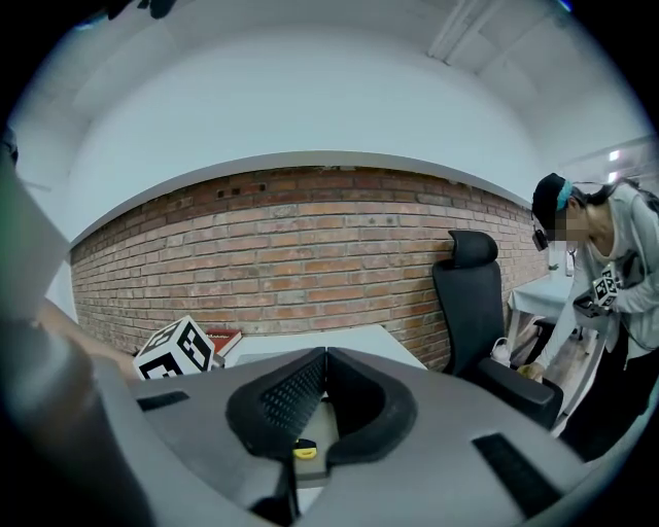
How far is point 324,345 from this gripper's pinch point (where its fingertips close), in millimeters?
453

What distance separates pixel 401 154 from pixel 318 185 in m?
0.340

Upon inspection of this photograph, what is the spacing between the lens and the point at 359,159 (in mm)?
505

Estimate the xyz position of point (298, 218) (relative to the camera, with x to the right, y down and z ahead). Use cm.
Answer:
(-12.4, -18.4, 57.9)

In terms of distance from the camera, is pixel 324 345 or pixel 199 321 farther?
pixel 199 321

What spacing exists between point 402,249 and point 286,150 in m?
0.579

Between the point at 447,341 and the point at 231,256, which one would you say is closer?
the point at 231,256

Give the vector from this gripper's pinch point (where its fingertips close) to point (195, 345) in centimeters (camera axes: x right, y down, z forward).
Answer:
(-15.5, 4.2, 3.3)

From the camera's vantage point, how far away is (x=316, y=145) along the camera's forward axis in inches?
17.63

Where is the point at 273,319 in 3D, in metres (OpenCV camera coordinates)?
(-0.225, 0.212, 0.581)

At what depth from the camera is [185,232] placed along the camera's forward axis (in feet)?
1.731

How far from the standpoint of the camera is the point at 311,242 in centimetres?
58.8

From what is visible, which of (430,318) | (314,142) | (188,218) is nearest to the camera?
(314,142)

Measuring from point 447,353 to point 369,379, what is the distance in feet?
3.208

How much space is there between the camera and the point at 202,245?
540mm

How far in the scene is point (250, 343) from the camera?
0.518m

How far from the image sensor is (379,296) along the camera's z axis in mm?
622

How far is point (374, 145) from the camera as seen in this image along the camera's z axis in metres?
0.468

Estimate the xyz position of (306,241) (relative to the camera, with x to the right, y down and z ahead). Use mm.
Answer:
(-91, -95, 586)

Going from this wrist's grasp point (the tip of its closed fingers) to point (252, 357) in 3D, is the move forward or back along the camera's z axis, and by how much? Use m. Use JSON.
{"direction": "forward", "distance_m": 0.254}

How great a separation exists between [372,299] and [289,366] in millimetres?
580

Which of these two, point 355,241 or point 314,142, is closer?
point 314,142

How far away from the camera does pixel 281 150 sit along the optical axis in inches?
17.18

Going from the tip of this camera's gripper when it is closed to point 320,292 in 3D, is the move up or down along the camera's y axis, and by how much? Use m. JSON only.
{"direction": "down", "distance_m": 0.050}

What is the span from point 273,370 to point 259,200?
63.3 centimetres

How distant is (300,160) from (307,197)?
142mm

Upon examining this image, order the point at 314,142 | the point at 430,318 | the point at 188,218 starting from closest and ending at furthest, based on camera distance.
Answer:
1. the point at 314,142
2. the point at 188,218
3. the point at 430,318
